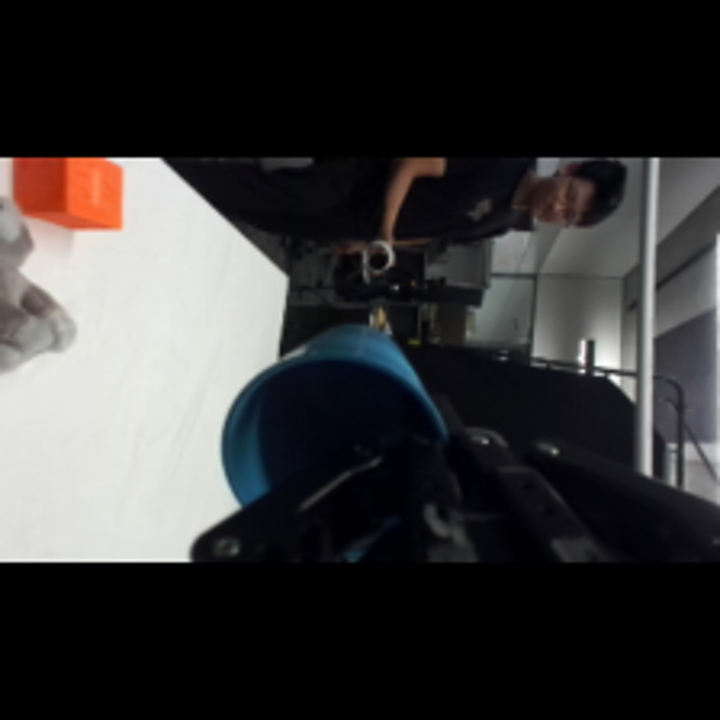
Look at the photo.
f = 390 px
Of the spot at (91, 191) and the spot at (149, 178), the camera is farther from the spot at (149, 178).
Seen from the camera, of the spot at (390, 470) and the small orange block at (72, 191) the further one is the small orange block at (72, 191).
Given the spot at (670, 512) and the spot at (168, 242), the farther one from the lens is the spot at (168, 242).
